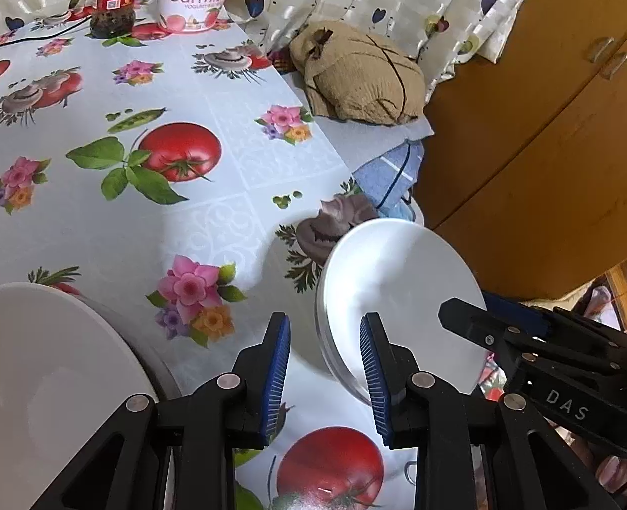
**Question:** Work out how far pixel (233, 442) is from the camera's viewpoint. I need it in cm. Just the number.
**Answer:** 6.7

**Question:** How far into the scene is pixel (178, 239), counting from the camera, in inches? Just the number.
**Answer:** 7.3

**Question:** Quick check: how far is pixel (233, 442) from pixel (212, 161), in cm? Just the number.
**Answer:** 20.4

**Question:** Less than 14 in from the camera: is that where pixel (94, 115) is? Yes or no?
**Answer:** Yes

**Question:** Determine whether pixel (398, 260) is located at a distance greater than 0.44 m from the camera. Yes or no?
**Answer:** No

